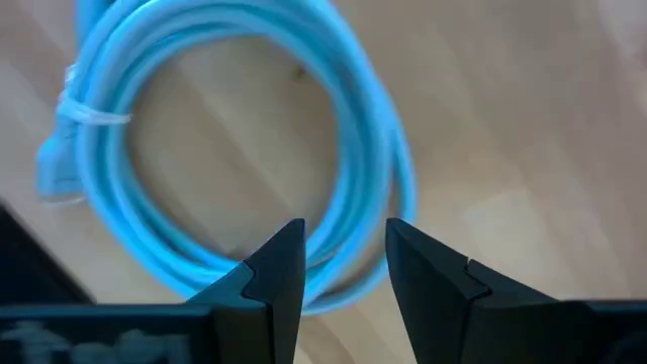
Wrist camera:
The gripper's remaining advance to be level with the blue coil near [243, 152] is 4.1 cm.
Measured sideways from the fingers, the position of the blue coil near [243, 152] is 4.5 cm left.
